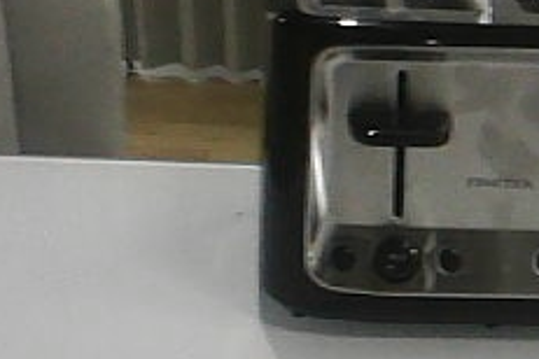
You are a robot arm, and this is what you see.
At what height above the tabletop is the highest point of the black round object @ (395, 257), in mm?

53 millimetres.

